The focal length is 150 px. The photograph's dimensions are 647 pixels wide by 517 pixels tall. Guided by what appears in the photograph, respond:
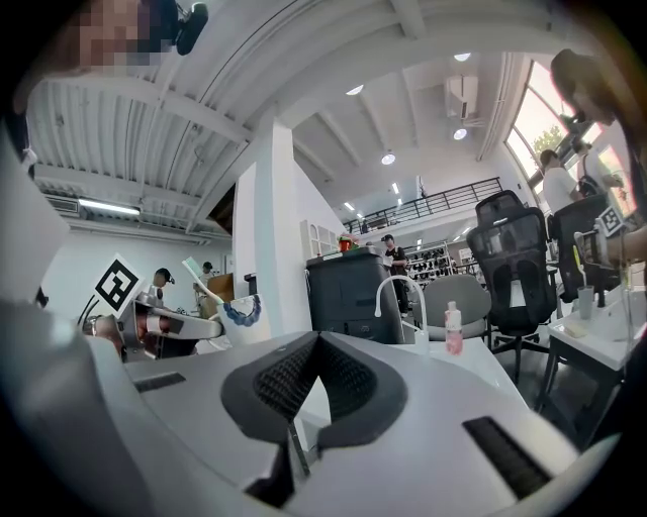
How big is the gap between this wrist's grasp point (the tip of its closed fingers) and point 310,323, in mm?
921

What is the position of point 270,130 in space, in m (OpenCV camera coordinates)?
(-0.455, -1.078, 1.054)

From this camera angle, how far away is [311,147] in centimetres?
456.6

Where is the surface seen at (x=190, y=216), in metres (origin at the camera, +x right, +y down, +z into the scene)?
(-2.829, -0.844, 2.595)

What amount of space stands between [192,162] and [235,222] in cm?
119.7

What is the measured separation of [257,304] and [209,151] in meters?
2.364

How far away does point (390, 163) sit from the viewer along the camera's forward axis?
486.9 cm

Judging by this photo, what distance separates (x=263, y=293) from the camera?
86.6cm

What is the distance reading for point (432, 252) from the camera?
16.885 feet

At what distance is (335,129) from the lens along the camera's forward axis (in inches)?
153.73

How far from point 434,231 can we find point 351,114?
16.115 feet

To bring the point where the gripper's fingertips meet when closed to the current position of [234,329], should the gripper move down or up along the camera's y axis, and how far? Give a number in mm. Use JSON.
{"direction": "down", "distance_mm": 56}

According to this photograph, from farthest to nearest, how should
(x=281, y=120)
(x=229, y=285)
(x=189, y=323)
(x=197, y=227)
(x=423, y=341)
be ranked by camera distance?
(x=197, y=227) → (x=229, y=285) → (x=281, y=120) → (x=423, y=341) → (x=189, y=323)

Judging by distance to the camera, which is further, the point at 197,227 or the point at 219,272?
the point at 219,272

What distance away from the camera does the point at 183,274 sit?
9.801 feet

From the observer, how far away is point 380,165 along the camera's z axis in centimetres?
517.9

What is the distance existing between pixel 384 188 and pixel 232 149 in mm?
5460

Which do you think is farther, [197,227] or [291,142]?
[197,227]

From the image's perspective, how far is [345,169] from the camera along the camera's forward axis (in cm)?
561.8

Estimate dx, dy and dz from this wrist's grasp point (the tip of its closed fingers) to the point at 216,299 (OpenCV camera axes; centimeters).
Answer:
(-15.9, 1.4, 9.9)

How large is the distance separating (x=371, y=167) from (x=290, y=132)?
17.040ft

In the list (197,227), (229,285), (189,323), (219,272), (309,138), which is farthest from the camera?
(309,138)

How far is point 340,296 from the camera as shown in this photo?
0.931 meters

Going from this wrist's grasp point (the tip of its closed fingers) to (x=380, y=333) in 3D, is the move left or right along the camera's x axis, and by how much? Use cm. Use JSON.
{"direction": "right", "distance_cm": 33.6}

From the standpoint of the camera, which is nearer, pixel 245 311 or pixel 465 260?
pixel 245 311

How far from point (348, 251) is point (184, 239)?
4261mm

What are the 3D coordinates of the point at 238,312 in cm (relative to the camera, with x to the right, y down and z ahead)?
(-12.5, 8.3, 19.9)
